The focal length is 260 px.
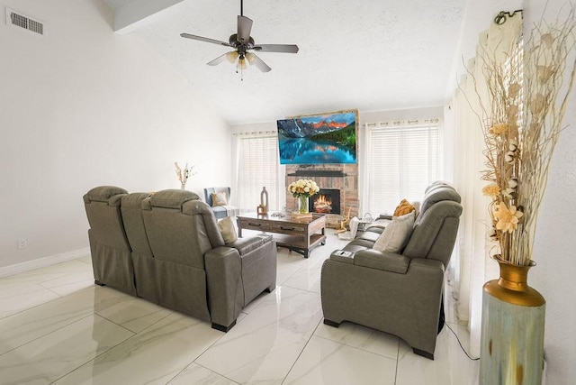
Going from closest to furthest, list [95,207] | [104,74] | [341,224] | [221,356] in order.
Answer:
[221,356], [95,207], [104,74], [341,224]

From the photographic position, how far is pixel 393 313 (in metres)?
1.95

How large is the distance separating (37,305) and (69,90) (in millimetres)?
3048

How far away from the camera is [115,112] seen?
4.54m

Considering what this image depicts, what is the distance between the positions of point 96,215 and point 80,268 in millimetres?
1451

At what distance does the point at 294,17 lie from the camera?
375cm

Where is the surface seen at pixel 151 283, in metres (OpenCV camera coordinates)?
(-1.32, 0.88, 2.51)

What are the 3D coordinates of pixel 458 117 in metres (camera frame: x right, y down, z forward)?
(1.99, -0.87, 3.03)

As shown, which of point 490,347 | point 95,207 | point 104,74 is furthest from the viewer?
point 104,74

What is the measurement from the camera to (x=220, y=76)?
17.8 ft

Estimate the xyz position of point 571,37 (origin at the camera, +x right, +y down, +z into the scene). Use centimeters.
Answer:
(120, -65, 110)

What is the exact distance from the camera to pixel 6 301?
267 cm

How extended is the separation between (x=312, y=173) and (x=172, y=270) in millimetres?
4394

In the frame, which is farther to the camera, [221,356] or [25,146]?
[25,146]

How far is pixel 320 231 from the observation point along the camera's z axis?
4840 mm

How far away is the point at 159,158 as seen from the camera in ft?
17.7

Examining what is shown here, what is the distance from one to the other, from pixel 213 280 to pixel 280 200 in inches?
187

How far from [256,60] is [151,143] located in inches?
122

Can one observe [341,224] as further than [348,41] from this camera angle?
Yes

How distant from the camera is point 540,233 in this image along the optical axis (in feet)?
4.26

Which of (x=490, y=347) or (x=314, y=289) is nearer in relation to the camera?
(x=490, y=347)

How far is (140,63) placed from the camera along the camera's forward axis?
489 cm

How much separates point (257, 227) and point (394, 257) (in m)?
2.62
